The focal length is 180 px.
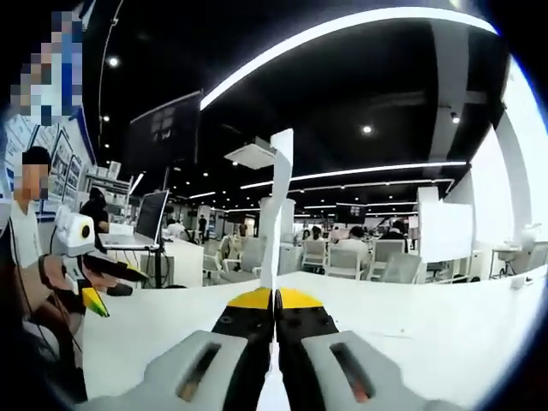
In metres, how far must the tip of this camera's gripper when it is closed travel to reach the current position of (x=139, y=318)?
0.442

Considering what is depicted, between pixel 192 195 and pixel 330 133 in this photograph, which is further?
pixel 192 195

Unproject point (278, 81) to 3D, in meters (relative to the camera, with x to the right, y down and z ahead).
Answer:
(0.058, -1.708, 2.003)

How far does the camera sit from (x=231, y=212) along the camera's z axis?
5544mm

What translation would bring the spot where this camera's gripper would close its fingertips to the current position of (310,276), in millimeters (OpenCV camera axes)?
(211, 364, 916)

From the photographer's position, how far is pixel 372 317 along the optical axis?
1.408 feet

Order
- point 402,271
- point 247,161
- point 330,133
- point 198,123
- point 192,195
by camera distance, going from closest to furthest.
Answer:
point 198,123 < point 402,271 < point 330,133 < point 247,161 < point 192,195

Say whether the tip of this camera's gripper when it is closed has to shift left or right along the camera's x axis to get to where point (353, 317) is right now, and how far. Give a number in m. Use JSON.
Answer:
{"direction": "right", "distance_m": 0.234}

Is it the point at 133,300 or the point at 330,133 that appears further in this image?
the point at 330,133

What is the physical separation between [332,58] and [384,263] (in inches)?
102.15

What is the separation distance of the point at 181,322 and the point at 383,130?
3.578m

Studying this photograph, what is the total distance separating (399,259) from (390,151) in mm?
3142

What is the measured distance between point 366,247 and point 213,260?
7.077 ft

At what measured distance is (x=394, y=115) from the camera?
2149 mm

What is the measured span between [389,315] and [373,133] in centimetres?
324.6

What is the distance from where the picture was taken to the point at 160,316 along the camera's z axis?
0.339 metres

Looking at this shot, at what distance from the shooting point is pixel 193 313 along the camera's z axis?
0.409 m

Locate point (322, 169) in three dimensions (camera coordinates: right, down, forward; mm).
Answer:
(1246, -1016, 4502)

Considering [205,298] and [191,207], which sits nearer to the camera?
[205,298]

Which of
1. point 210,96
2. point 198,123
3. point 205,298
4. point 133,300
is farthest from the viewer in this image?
point 210,96

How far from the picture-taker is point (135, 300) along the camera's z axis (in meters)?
0.367

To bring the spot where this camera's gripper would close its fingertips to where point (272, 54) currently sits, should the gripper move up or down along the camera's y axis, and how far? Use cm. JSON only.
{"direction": "up", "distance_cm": 147.6}

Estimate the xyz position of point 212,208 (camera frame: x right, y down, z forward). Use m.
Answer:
(-1.959, 0.011, 5.512)

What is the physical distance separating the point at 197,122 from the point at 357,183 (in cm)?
519.8

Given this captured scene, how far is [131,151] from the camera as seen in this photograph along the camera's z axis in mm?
764

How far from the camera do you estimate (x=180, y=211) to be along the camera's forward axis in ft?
17.788

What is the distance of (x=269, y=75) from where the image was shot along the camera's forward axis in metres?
1.907
